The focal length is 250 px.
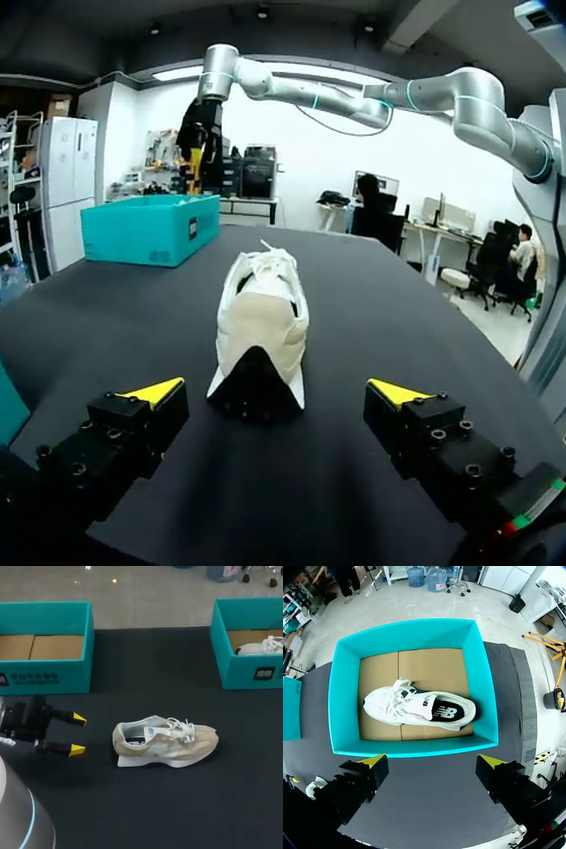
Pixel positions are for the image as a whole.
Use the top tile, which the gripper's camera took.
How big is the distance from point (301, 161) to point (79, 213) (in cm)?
293.0

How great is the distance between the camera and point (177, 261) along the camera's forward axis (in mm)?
524

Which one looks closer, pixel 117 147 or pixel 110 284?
pixel 110 284

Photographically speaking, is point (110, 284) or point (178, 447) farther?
point (110, 284)

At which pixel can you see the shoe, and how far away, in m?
(259, 319), 0.184 m

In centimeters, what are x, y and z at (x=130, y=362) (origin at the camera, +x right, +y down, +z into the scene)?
(-17.8, 9.2, 24.2)

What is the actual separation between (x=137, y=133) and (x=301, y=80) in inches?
97.24

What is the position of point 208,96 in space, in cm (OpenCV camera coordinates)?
(-20.0, -51.2, 51.7)

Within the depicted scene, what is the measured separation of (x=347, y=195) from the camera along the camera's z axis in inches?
119.83

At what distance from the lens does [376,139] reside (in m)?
2.726

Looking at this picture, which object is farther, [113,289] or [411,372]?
[113,289]

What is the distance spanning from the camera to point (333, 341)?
1.099 feet

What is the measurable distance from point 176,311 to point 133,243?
266 millimetres

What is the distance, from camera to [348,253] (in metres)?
0.796

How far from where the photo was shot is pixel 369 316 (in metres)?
0.409

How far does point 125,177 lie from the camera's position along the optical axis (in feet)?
9.431

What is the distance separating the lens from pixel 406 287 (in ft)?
1.855

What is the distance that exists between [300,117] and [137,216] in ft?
9.885
